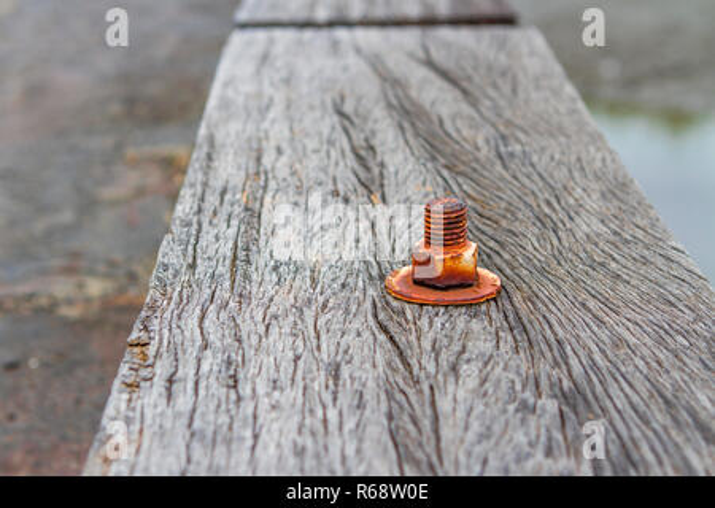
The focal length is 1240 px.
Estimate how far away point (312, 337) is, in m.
0.459
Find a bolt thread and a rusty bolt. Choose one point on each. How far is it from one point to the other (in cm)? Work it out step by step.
Bolt thread: at (445, 223), depth: about 47.6 cm
Rusty bolt: at (444, 261), depth: about 48.0 cm
Difference across the image: about 1.5 cm
Depth difference = 48.0 - 47.6 = 0.4 cm
Straight-line distance = sqrt(difference across the image^2 + depth difference^2) = sqrt(1.5^2 + 0.4^2) = 1.6 cm
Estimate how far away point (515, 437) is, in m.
0.409
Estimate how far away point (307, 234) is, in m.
0.540
